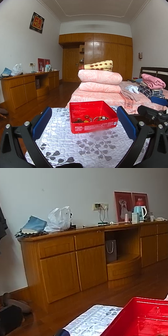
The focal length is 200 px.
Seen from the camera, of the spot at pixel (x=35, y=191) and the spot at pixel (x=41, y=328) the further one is the spot at pixel (x=35, y=191).
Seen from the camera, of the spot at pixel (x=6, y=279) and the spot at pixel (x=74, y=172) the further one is the spot at pixel (x=74, y=172).
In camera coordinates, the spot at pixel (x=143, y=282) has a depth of 2.12 m.
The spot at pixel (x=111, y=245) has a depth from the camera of 2.25 m.
